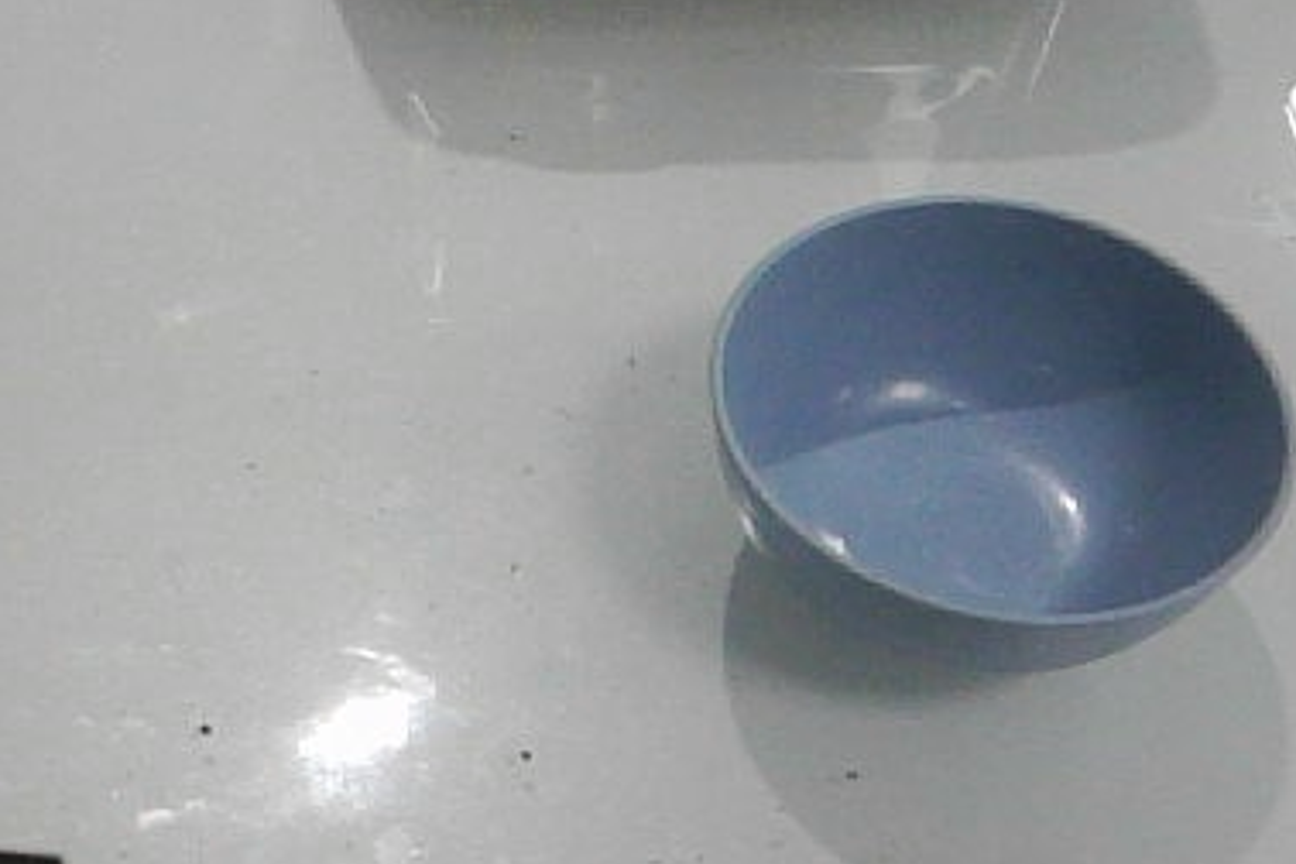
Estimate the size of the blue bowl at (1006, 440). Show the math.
Actual size: about 13.1 cm
Edge pixels: (721, 433), (1290, 433)
Apparent size = 1290 - 721 = 569 px
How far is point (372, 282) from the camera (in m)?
0.495
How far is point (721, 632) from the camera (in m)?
0.423
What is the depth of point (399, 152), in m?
0.529
